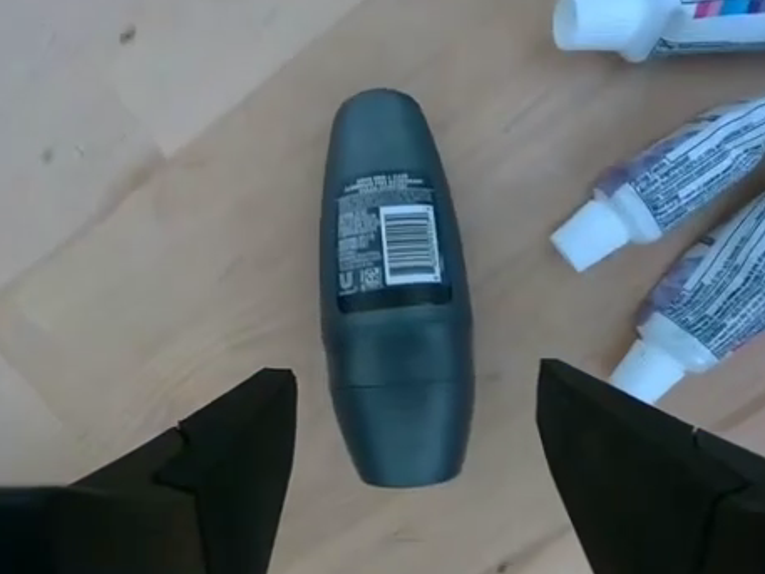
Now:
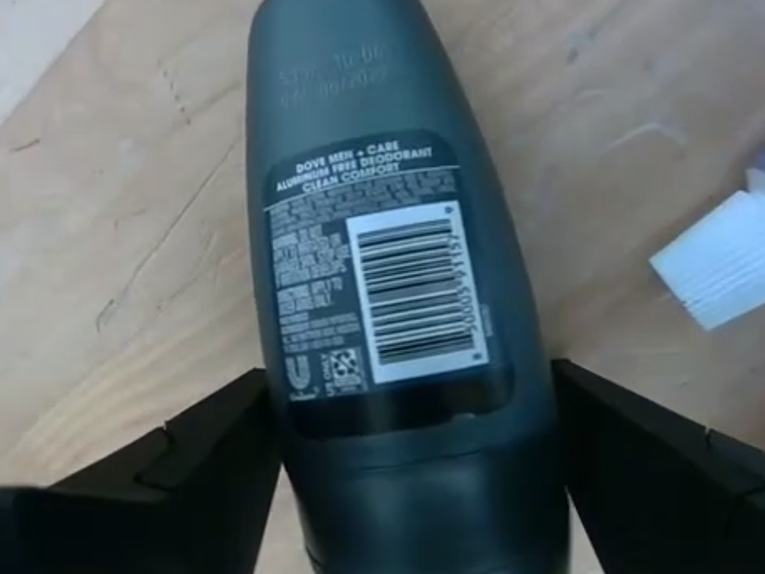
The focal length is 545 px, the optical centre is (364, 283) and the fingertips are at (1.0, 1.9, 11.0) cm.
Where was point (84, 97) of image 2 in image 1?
[232, 140]
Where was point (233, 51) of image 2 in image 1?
[321, 122]
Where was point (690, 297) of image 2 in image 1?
[569, 254]
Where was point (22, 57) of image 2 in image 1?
[201, 113]
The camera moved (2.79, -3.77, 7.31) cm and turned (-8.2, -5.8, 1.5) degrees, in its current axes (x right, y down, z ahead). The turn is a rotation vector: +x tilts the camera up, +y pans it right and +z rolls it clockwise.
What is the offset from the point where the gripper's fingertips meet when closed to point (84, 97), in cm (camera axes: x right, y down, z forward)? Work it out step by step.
Match in image 1: (232, 140)
Lens distortion: small
Corrected for the turn = (232, 140) rotated by (8.2, 5.8, -1.5) degrees = (280, 60)
Shift in x = 280 - 84 = 196 px
Pixels from centre = 280 - 364 = -84 px
Depth = (focal length * move right - pixels from centre * move ahead) / shift = (545 * 2.79 - (-84) * 7.31) / 196 = (1520.55 - (-614.04)) / 196 = 2134.59 / 196 = 10.9 cm
Right of the camera = (x - centre x) * depth / focal length = (84 - 364) * 10.9 / 545 = -5.6 cm
Down from the camera = (y - centre y) * depth / focal length = (97 - 283) * 10.9 / 545 = -3.7 cm
Offset = (right, down, depth) - fingertips = (-5.6, -3.7, 10.9) - (1.0, 1.9, 11.0) = (-6.6, -5.6, -0.1) cm
Between the fingers? no
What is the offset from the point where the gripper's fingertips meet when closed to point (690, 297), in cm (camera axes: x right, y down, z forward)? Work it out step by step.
Match in image 1: (569, 254)
Lens distortion: small
Corrected for the turn = (569, 254) rotated by (8.2, 5.8, -1.5) degrees = (638, 165)
Shift in y = 165 - 297 = -132 px
Pixels from centre = 165 - 283 = -118 px
Depth = (focal length * move down - pixels from centre * move ahead) / shift = (545 * (-3.77) - (-118) * 7.31) / (-132) = (-2054.65 - (-862.58)) / (-132) = -1192.07 / (-132) = 9.0 cm
Right of the camera = (x - centre x) * depth / focal length = (690 - 364) * 9.0 / 545 = 5.4 cm
Down from the camera = (y - centre y) * depth / focal length = (297 - 283) * 9.0 / 545 = 0.2 cm
Offset = (right, down, depth) - fingertips = (5.4, 0.2, 9.0) - (1.0, 1.9, 11.0) = (4.4, -1.7, -2.0) cm
Between the fingers? no
